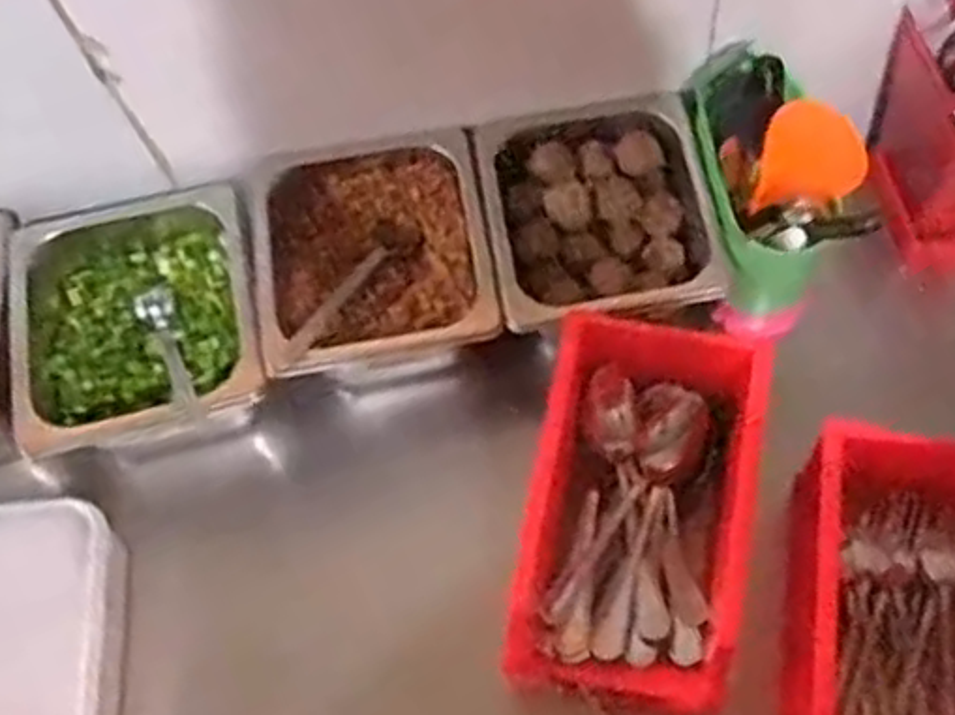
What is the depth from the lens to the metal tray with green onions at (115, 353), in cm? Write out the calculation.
Edge pixels: (136, 200), (136, 442)
Real span parallel to the image plane: about 17.2 cm
Span in the image = 442 - 200 = 242 px
Focal length: about 1090 px
Distance = focal length * real span / span in the image = 1090 * 17.2 / 242 = 77.5 cm
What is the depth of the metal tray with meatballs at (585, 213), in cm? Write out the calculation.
Edge pixels: (488, 234), (708, 195)
Real span parallel to the image plane: about 16.2 cm
Span in the image = sqrt((708 - 488)^2 + (234 - 195)^2) = 223 px
Distance = focal length * real span / span in the image = 1090 * 16.2 / 223 = 79.2 cm
